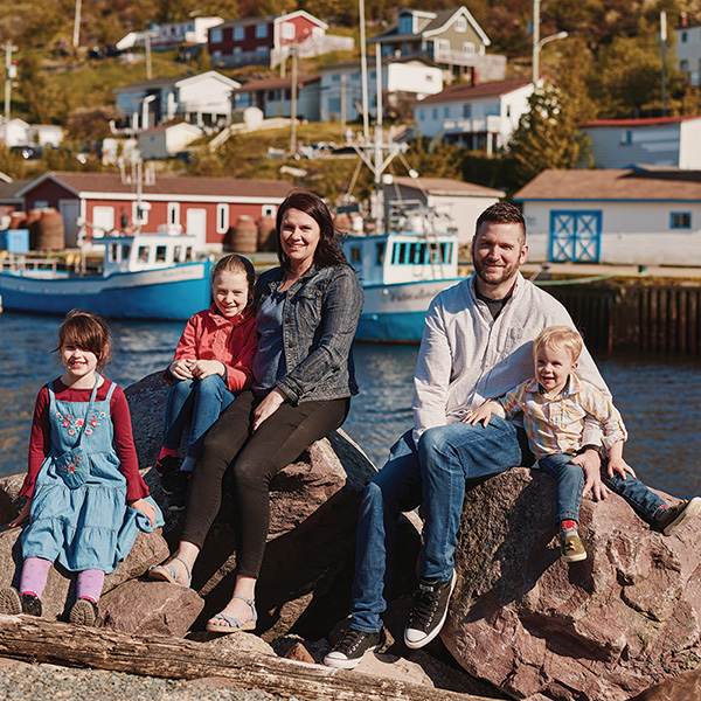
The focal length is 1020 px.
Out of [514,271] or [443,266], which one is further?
[443,266]

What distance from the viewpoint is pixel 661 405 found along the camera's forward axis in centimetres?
1892

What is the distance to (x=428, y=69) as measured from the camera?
74125 mm

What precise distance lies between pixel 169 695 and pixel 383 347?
2445 cm

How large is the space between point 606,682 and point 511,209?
2.24m

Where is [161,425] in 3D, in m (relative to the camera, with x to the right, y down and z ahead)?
(-1.12, 0.45, 6.01)

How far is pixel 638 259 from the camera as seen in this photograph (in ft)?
110

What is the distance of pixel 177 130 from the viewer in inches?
2667

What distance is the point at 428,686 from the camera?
14.5ft

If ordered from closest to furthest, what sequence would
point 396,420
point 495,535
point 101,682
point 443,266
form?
point 101,682 < point 495,535 < point 396,420 < point 443,266

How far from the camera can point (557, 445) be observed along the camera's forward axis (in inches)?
187

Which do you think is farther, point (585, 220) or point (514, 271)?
point (585, 220)

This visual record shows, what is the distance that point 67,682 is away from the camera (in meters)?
4.00

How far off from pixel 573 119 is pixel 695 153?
558cm

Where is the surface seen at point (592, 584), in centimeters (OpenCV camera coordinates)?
(108, 104, 452)

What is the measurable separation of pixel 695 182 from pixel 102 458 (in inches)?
1291

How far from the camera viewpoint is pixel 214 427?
4.85 meters

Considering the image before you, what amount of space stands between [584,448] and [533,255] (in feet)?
101

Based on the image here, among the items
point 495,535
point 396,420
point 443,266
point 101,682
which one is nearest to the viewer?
point 101,682

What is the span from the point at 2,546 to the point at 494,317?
2.61 meters

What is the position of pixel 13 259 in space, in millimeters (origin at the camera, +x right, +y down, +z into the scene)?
(-13763, -3697, 41469)

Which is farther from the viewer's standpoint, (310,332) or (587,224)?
(587,224)

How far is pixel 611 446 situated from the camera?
470 cm
